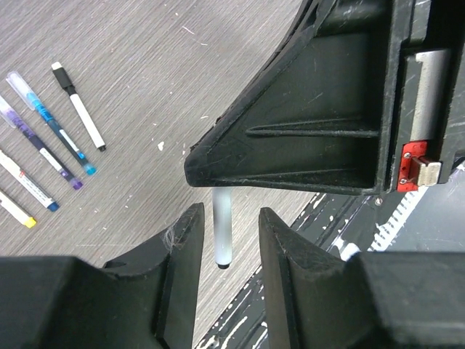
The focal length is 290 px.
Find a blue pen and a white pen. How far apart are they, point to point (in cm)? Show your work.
Blue pen: at (15, 80), depth: about 31.3 cm
White pen: at (59, 70), depth: about 31.8 cm
Offset in the image plane: about 4.7 cm
Depth offset = 31.8 - 31.3 = 0.5 cm
Straight-line distance = sqrt(offset in the image plane^2 + depth offset^2) = sqrt(4.7^2 + 0.5^2) = 4.7 cm
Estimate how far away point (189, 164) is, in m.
0.12
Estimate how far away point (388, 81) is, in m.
0.09
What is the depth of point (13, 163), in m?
0.31
